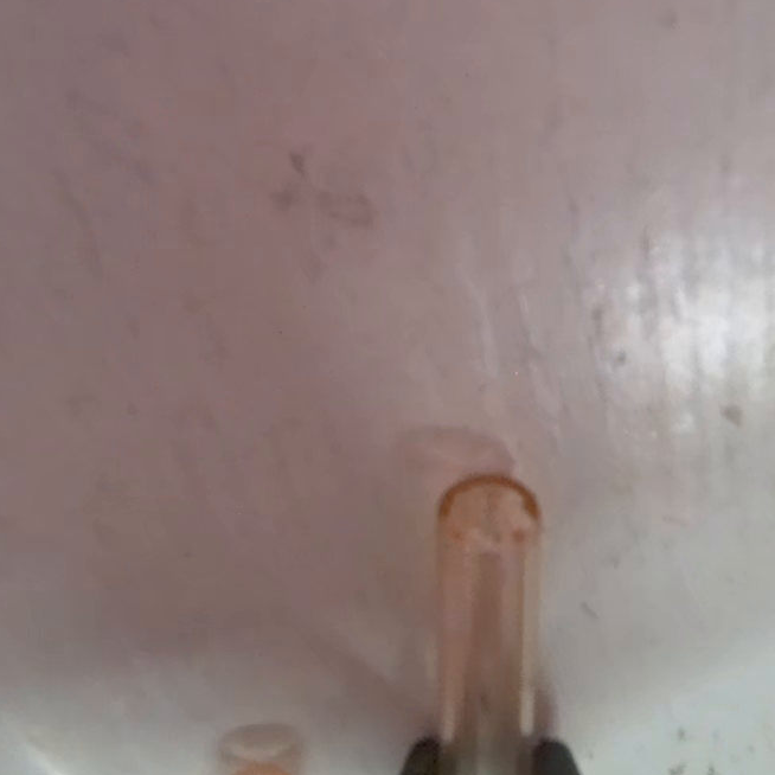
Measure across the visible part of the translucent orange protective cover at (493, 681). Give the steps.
Actual size ≈ 1.1 cm
Opposite edges: (436, 681), (536, 681)
Apparent size = 536 − 436 = 100 px
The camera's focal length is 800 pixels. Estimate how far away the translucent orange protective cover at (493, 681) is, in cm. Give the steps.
Depth = focal length × actual size ÷ apparent size = 800 × 1.1 ÷ 100 = 8.8 cm
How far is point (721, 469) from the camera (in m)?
0.079
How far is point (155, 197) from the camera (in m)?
0.061
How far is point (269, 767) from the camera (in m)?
0.094
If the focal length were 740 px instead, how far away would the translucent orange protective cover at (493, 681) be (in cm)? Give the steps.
Depth = focal length × actual size ÷ apparent size = 740 × 1.1 ÷ 100 = 8.1 cm
